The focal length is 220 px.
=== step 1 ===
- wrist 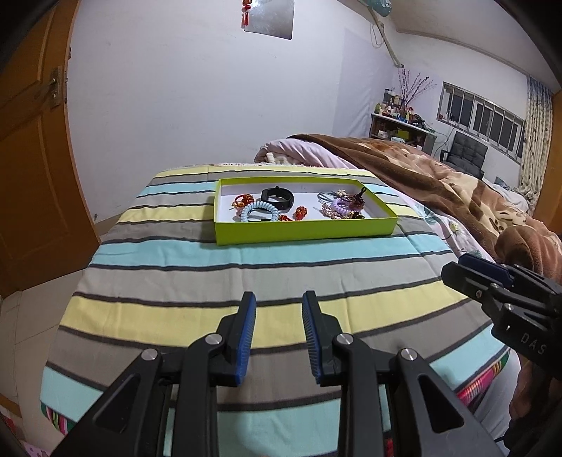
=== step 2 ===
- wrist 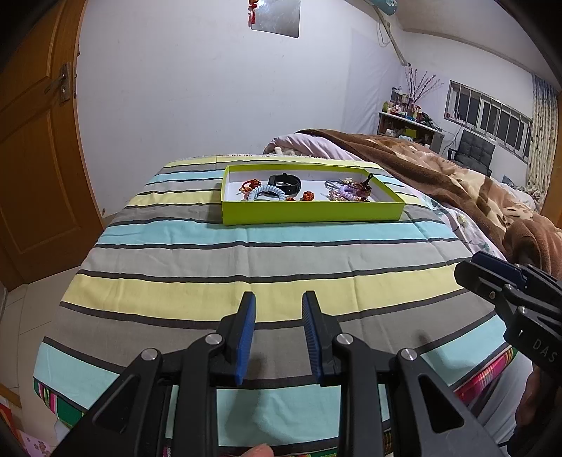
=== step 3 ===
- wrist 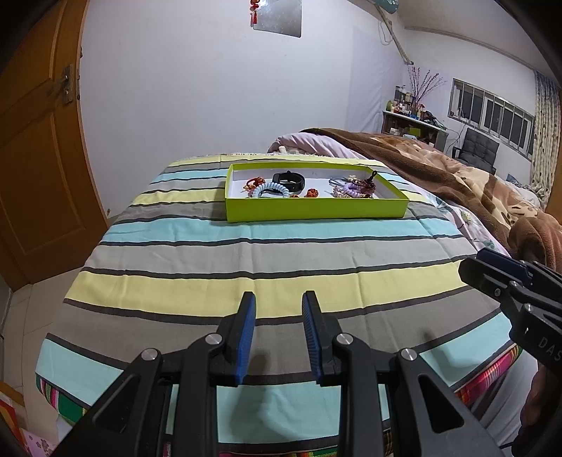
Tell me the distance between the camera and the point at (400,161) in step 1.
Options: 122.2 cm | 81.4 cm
81.4 cm
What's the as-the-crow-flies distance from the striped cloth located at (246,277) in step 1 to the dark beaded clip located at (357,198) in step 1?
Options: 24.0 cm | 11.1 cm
24.0 cm
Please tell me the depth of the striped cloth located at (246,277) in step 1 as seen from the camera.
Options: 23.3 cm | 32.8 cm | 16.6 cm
23.3 cm
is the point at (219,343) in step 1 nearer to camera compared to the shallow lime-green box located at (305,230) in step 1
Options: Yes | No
Yes
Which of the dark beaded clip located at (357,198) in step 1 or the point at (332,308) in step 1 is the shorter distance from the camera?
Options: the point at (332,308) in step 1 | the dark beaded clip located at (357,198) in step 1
the point at (332,308) in step 1
